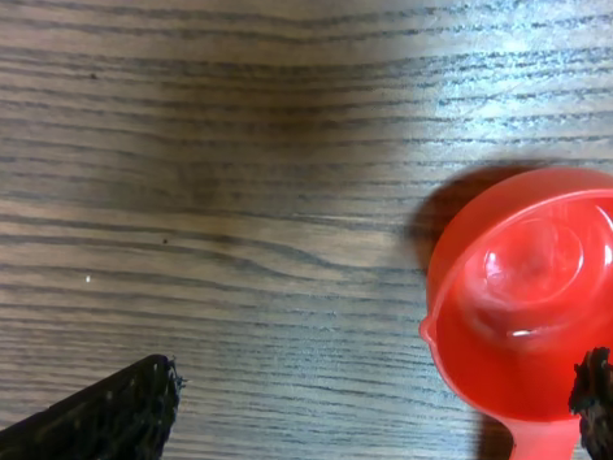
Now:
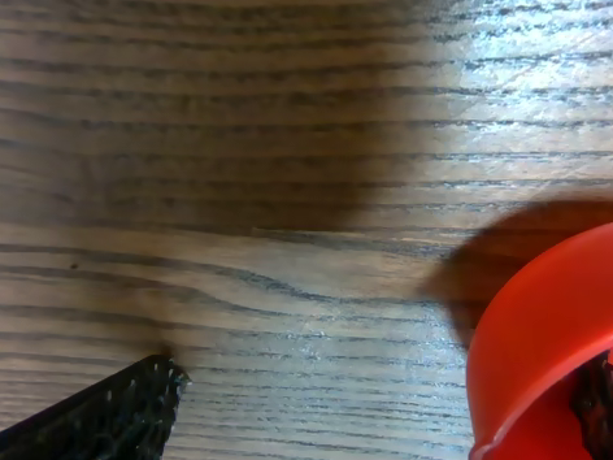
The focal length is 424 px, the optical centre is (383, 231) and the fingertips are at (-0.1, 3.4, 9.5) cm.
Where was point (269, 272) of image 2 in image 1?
[303, 247]
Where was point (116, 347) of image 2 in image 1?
[187, 305]
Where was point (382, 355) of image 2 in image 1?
[383, 312]
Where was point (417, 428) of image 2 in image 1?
[411, 375]
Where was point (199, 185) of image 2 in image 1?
[258, 183]
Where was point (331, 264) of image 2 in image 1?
[347, 241]
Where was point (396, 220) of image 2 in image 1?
[393, 208]
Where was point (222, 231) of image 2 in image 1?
[272, 216]
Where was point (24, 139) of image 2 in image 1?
[143, 152]
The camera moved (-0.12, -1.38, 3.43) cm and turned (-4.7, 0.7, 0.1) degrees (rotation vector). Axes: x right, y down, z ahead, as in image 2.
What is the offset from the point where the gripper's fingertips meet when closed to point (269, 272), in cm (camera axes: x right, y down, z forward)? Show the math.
In image 1: (303, 247)
Lens distortion: small
Corrected for the turn = (303, 247) rotated by (4.7, -0.7, -0.1) degrees = (298, 212)
Shift in y = 212 - 272 = -60 px
Pixels from centre = 212 - 231 = -19 px
Depth = (focal length · move down - pixels from centre · move ahead) / shift = (424 · (-1.38) - (-19) · 3.43) / (-60) = (-585.12 - (-65.17)) / (-60) = -519.95 / (-60) = 8.7 cm
Right of the camera = (x - centre x) · depth / focal length = (269 - 383) · 8.7 / 424 = -2.3 cm
Down from the camera = (y - centre y) · depth / focal length = (272 - 231) · 8.7 / 424 = 0.8 cm
Offset = (right, down, depth) - fingertips = (-2.3, 0.8, 8.7) - (-0.1, 3.4, 9.5) = (-2.2, -2.6, -0.8) cm
Would the fingertips close on that exact spot? no
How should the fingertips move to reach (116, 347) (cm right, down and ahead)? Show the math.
In image 1: (187, 305)
Lens distortion: small
Corrected for the turn = (187, 305) rotated by (4.7, -0.7, -0.1) degrees = (183, 270)
Shift in y = 270 - 347 = -77 px
Pixels from centre = 270 - 231 = 39 px
Depth = (focal length · move down - pixels from centre · move ahead) / shift = (424 · (-1.38) - 39 · 3.43) / (-77) = (-585.12 - 133.77) / (-77) = -718.89 / (-77) = 9.3 cm
Right of the camera = (x - centre x) · depth / focal length = (116 - 383) · 9.3 / 424 = -5.9 cm
Down from the camera = (y - centre y) · depth / focal length = (347 - 231) · 9.3 / 424 = 2.5 cm
Offset = (right, down, depth) - fingertips = (-5.9, 2.5, 9.3) - (-0.1, 3.4, 9.5) = (-5.8, -0.9, -0.2) cm
Would the fingertips close on that exact spot? no
